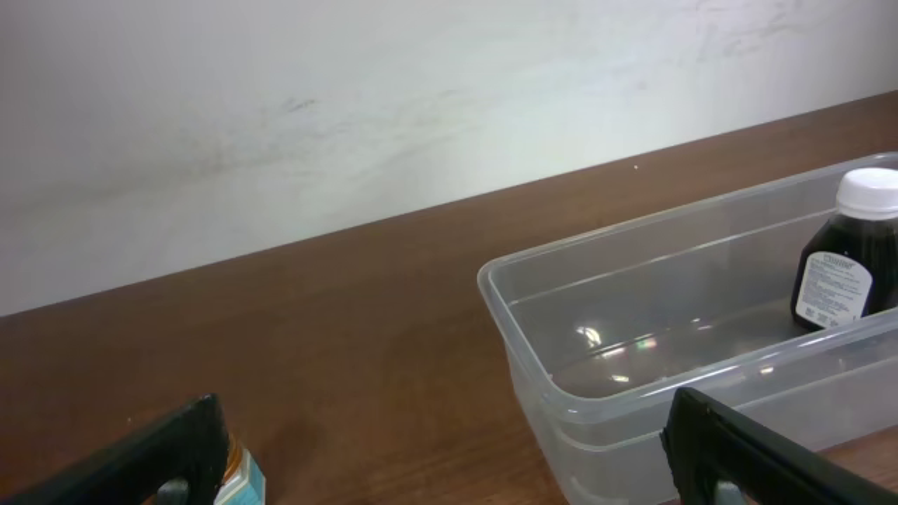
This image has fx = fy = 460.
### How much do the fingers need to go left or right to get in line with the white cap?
right: 0.239 metres

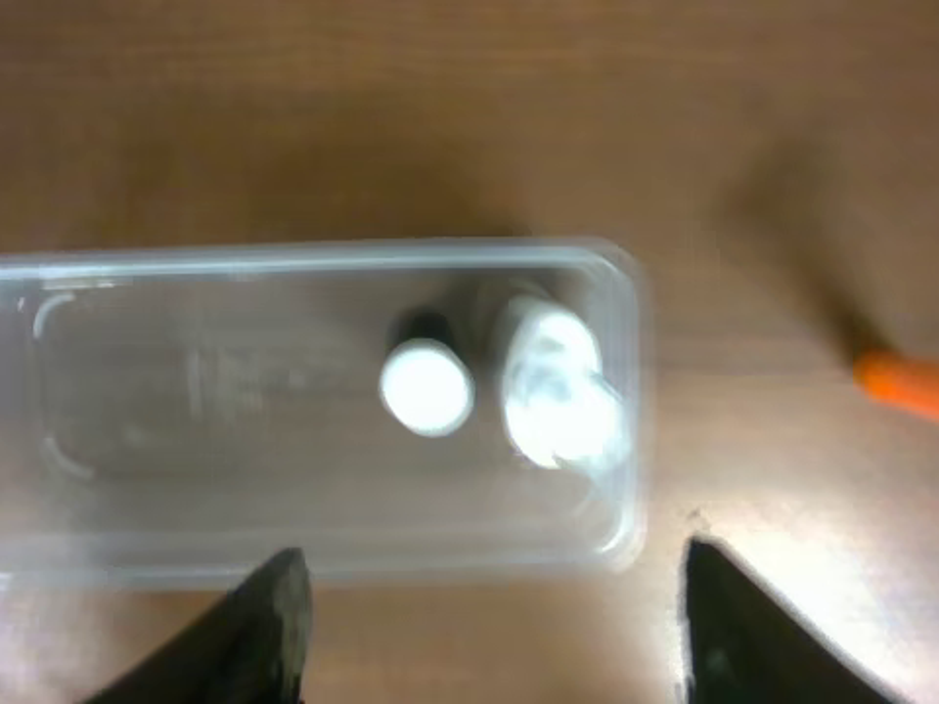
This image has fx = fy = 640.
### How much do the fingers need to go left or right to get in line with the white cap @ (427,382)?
left: 0.017 metres

